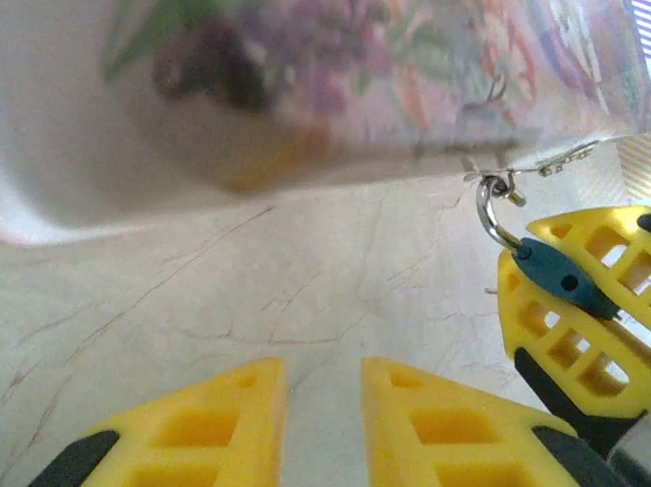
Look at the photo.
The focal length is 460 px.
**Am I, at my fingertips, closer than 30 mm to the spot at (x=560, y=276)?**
Nope.

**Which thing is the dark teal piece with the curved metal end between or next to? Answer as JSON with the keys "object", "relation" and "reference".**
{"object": "dark teal piece with a curved metal end", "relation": "between", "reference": "the yellow gripper fingers on the right"}

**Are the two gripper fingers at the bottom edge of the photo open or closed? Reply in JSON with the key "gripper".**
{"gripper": "open"}

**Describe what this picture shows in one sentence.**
Two yellow gripper fingers point toward a pale, veined surface with a light container bearing a colourful floral pattern, while another yellow gripper on the right is at a dark teal piece with a curved metal end.

